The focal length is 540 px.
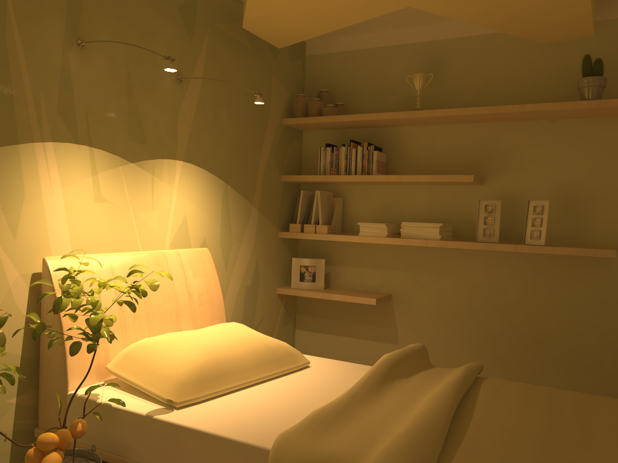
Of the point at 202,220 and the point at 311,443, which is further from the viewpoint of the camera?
the point at 202,220

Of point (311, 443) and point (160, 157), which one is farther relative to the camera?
point (160, 157)

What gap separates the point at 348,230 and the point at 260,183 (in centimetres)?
75

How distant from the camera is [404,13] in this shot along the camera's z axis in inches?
133

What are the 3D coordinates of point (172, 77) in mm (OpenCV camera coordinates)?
(-707, -801, 2782)

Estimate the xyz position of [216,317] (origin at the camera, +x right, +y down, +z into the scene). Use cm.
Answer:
(-50, 47, 289)

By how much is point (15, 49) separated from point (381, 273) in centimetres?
257

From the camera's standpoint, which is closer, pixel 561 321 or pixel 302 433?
pixel 302 433

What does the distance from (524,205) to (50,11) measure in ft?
9.00

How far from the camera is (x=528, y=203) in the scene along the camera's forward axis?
3171 millimetres

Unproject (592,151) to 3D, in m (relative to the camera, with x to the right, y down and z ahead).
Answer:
(1.67, -0.47, 3.14)

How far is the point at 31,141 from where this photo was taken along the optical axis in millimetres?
2099

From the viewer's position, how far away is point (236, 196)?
3.33m

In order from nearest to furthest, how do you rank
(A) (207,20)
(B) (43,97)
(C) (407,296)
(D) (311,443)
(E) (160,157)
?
(D) (311,443) < (B) (43,97) < (E) (160,157) < (A) (207,20) < (C) (407,296)

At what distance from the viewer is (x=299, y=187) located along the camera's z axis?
4.04 meters

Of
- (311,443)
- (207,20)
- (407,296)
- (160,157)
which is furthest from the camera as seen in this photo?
(407,296)

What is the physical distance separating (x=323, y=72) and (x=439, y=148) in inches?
41.8

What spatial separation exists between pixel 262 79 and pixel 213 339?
6.30 ft

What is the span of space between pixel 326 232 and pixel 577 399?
6.37 ft

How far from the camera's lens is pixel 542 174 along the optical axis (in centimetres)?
327

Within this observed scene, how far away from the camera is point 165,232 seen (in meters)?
2.79

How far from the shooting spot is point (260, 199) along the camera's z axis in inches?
141

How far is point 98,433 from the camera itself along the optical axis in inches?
77.4
